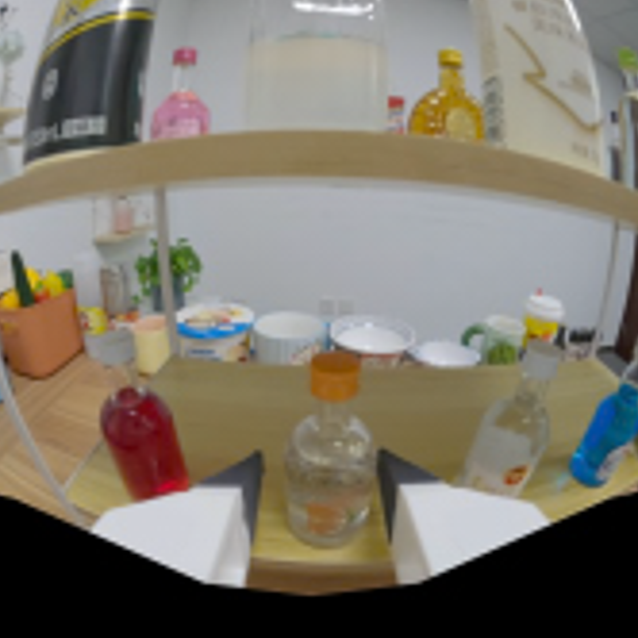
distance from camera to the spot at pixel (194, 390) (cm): 26.5
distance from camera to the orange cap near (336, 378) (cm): 10.6
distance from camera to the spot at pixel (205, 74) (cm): 153.9
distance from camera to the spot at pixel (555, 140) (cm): 7.4
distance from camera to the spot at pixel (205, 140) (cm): 6.6
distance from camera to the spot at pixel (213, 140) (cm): 6.6
